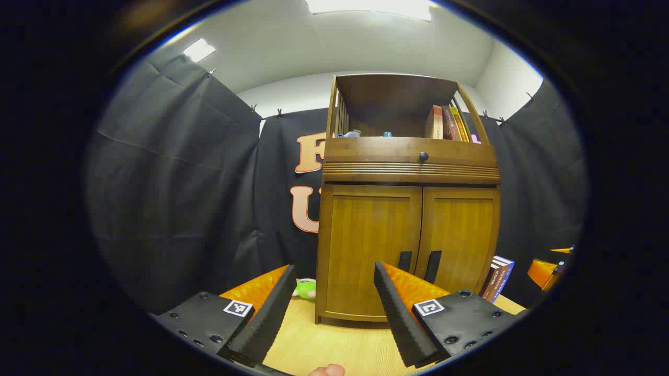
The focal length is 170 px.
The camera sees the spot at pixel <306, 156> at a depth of 1.078 metres.
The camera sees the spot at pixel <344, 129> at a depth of 0.761 metres.
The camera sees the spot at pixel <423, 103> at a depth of 0.689 metres.
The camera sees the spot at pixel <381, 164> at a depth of 0.455 metres.
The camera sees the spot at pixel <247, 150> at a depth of 1.038 metres.
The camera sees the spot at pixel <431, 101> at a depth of 0.652 metres.
